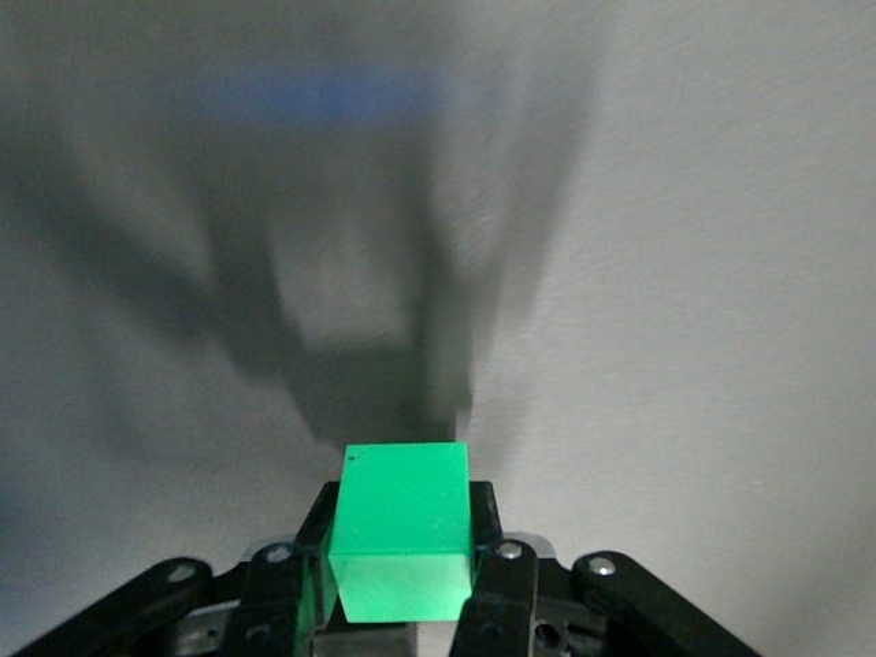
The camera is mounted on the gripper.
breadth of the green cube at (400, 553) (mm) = 34
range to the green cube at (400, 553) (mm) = 124
